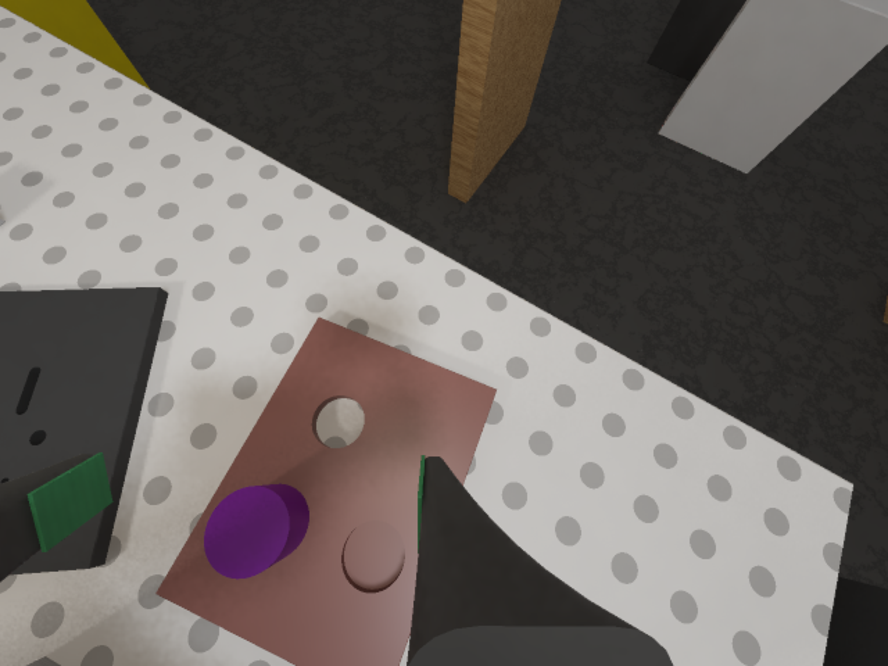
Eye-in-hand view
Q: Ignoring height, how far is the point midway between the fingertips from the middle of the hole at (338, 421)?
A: 34 millimetres
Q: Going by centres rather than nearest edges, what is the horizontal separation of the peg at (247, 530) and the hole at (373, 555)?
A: 62 millimetres
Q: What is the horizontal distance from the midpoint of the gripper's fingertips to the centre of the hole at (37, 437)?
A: 195 millimetres
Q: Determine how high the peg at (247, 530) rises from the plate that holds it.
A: 33 millimetres
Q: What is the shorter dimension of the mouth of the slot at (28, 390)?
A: 7 millimetres
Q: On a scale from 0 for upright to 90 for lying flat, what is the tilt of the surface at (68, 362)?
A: 90°
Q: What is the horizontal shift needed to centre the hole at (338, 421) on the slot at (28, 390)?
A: 199 millimetres
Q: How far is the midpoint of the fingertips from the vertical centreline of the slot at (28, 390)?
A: 217 millimetres
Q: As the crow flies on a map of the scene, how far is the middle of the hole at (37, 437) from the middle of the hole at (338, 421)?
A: 181 millimetres
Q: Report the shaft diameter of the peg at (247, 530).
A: 41 millimetres
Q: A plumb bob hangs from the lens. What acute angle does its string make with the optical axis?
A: 21°
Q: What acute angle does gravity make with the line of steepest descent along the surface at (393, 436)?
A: 90°
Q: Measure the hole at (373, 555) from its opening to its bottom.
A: 7 millimetres
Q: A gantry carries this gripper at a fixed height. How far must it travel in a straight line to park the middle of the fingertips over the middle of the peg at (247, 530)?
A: 52 millimetres
